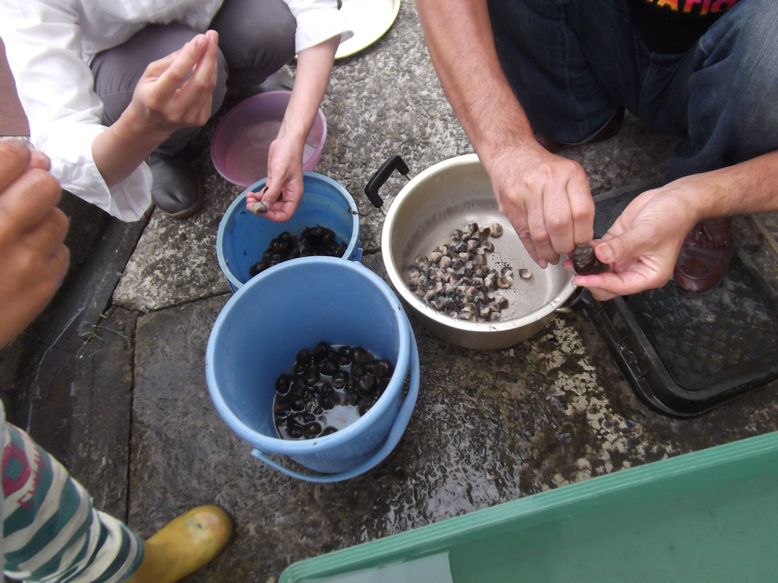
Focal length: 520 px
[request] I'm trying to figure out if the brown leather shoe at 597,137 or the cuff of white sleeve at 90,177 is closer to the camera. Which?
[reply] the cuff of white sleeve
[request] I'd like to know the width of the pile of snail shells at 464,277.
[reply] 185 mm
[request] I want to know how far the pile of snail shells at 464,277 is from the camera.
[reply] 791 mm
